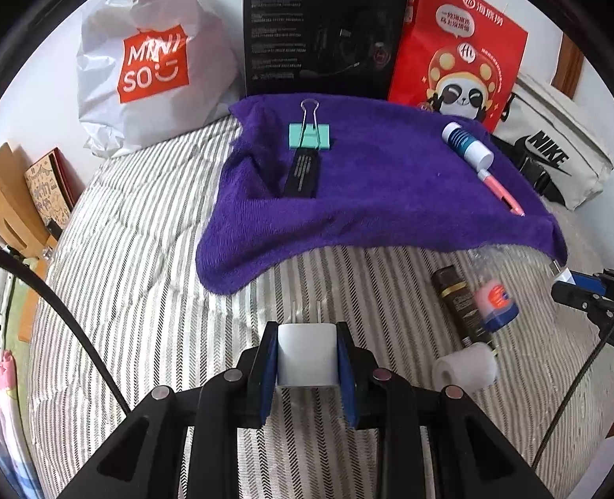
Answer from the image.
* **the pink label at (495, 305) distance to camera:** 0.13m
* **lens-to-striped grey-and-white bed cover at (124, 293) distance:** 0.14m
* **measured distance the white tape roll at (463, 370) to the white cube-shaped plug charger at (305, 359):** 0.09m
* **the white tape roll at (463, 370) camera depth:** 0.10m
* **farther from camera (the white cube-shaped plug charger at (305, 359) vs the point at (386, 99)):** The point at (386, 99)
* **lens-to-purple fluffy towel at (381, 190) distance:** 0.20m
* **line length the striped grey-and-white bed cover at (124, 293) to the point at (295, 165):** 0.17m
